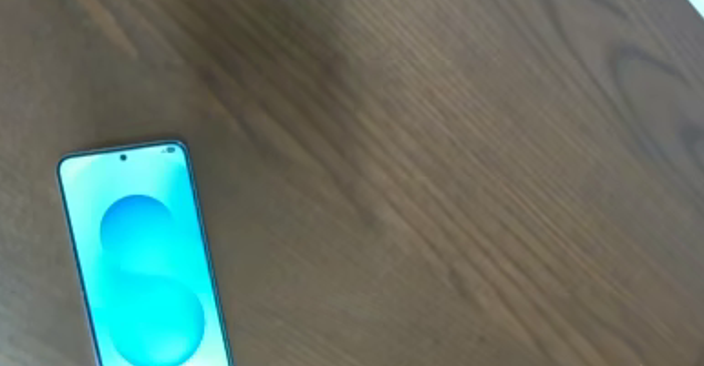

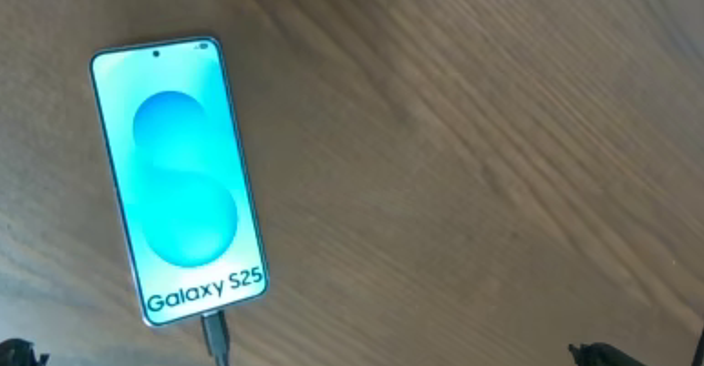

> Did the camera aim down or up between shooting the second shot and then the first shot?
up
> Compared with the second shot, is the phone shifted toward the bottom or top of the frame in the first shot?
bottom
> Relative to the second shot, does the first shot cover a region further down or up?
up
